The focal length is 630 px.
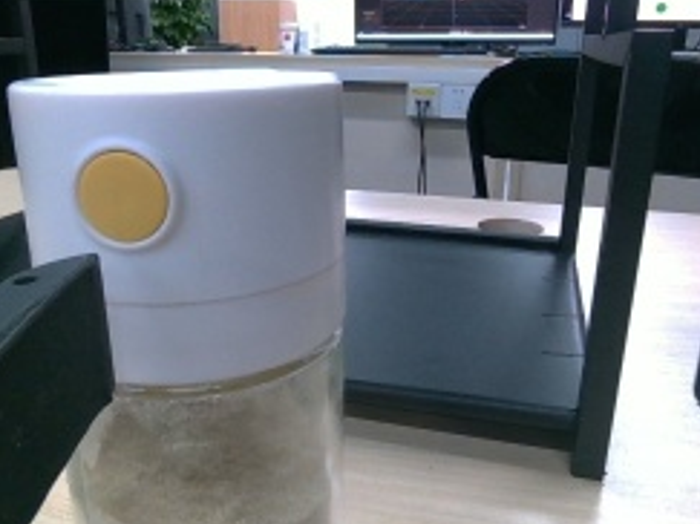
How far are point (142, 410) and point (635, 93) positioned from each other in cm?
13.8

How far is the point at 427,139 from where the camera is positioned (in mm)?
1632

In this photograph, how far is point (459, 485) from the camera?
0.199m

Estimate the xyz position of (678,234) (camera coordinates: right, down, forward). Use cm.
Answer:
(25.8, -2.2, 49.2)

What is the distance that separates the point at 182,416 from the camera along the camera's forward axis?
104mm

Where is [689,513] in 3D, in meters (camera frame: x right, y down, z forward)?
(0.101, 0.075, 0.189)

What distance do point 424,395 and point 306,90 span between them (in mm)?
146

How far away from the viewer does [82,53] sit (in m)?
1.542

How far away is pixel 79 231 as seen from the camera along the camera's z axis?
0.303 ft

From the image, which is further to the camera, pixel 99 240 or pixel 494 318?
pixel 494 318

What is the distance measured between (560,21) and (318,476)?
6.146ft

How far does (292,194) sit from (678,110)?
0.918 meters

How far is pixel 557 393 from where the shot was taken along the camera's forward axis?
22.1 centimetres

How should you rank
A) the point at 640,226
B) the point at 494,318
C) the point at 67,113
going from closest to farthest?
the point at 67,113 → the point at 640,226 → the point at 494,318

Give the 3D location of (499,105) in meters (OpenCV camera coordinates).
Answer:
(0.240, -0.252, 0.999)

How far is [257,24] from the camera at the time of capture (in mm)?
3532

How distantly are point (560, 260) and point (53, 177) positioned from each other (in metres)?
0.311

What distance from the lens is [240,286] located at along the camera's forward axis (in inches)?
3.75

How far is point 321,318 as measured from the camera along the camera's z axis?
109 mm

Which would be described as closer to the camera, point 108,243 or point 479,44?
point 108,243

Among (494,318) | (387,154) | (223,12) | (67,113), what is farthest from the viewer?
(223,12)

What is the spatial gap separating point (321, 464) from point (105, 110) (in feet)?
0.255

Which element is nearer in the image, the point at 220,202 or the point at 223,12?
the point at 220,202
